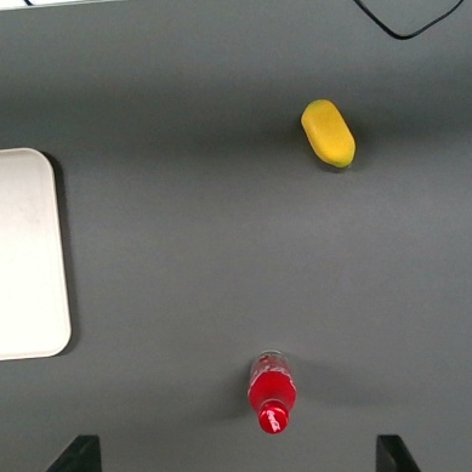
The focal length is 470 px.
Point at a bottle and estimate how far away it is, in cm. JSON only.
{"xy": [272, 392], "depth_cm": 46.1}
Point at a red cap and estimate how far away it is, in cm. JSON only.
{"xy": [274, 416], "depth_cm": 42.7}
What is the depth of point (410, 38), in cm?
58.7
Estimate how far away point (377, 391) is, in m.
0.616
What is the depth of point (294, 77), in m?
0.590
